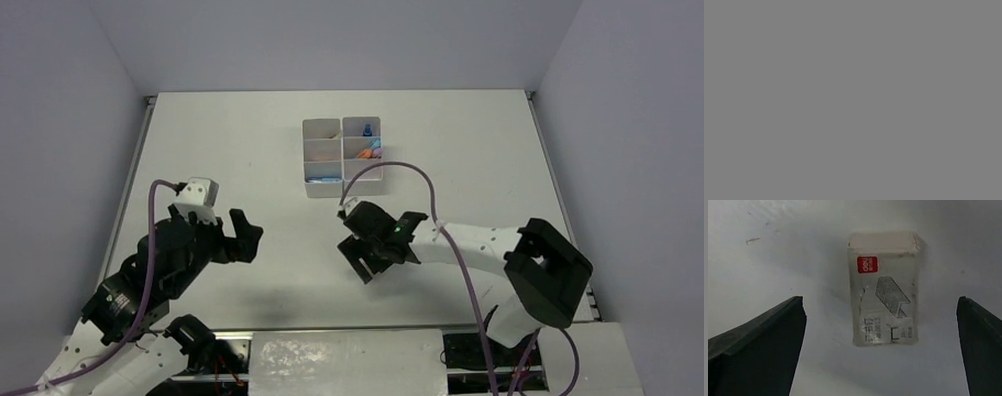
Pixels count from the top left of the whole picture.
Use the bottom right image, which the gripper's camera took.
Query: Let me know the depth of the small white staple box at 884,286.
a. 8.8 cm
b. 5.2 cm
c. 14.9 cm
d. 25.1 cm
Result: c.
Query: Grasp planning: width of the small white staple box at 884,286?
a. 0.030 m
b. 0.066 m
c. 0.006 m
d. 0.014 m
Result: a.
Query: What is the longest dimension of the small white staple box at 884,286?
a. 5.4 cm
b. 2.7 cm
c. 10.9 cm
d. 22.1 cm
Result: a.
